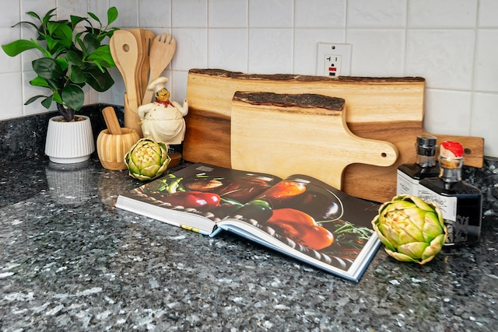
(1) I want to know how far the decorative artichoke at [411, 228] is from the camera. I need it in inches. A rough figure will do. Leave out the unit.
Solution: 43
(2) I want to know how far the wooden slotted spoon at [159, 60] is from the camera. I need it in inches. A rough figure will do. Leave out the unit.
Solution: 63
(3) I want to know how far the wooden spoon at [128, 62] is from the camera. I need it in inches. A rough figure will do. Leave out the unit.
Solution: 62
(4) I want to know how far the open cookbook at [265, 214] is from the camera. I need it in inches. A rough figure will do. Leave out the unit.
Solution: 47
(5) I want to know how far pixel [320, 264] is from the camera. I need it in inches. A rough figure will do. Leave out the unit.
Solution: 43
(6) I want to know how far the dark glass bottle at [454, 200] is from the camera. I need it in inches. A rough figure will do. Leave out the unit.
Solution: 45
